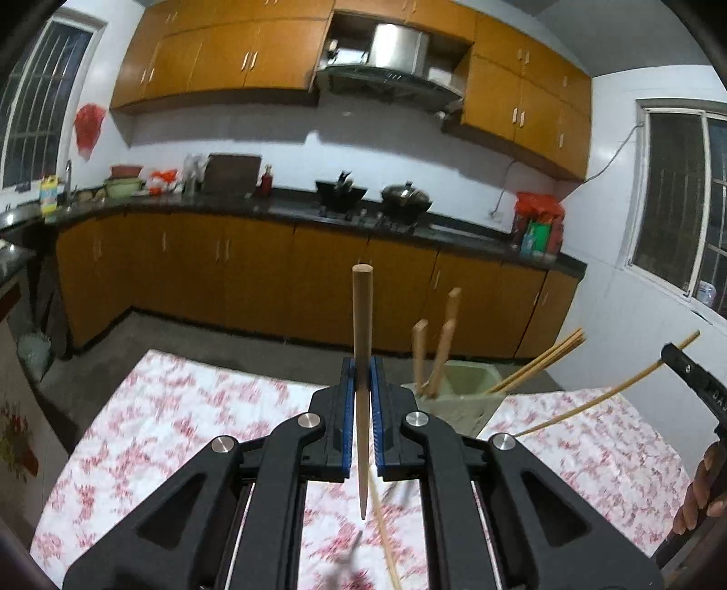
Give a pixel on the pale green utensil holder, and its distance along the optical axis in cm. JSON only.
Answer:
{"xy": [459, 400], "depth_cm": 28.5}

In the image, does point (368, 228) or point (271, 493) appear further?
point (368, 228)

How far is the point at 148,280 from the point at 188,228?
491 millimetres

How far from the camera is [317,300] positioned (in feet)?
4.973

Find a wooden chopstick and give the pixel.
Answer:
(362,345)

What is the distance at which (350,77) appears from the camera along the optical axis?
3.975 feet

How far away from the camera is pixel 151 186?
1.512m

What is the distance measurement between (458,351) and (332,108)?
185.2 cm

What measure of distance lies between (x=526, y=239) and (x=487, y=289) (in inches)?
24.48

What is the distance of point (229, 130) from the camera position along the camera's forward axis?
1.600 meters

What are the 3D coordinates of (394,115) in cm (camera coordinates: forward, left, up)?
(165.3, -22.0, 124.6)

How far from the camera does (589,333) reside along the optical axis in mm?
1435

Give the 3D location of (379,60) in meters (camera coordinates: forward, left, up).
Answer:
(1.251, -0.101, 1.415)

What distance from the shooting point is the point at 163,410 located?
315mm

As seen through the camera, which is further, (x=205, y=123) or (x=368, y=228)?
(x=205, y=123)

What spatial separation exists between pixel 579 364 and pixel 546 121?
1.703 meters

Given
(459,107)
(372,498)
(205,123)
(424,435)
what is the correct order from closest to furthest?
1. (424,435)
2. (372,498)
3. (459,107)
4. (205,123)

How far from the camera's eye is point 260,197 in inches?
67.82

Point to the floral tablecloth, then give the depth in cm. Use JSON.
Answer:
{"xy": [172, 409], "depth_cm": 32.4}

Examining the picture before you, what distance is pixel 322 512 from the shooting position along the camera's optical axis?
0.824 feet
